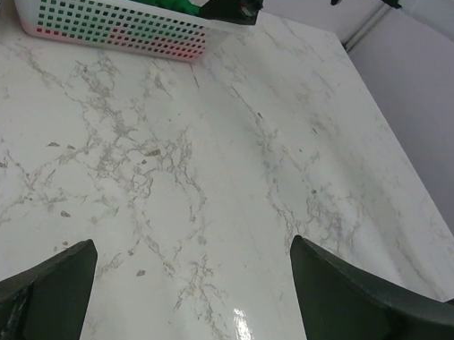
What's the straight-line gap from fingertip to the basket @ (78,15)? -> 41.3 centimeters.
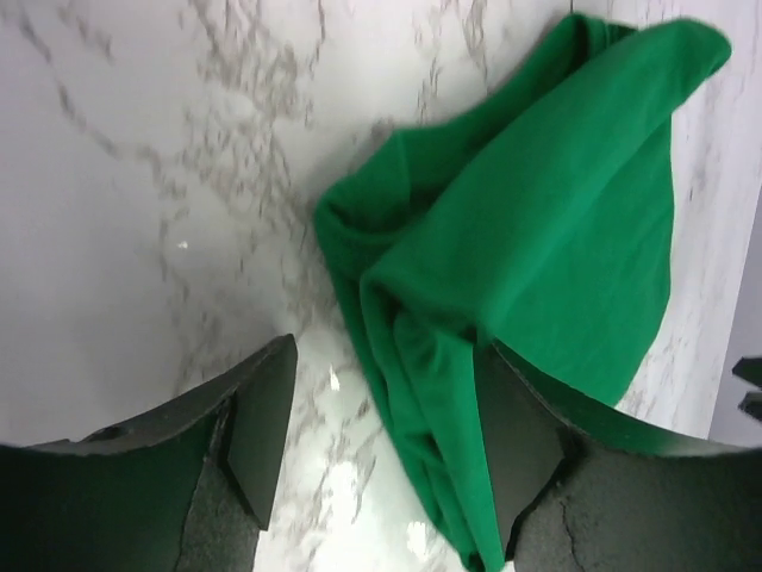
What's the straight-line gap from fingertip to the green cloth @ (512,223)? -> 5.6 centimeters.
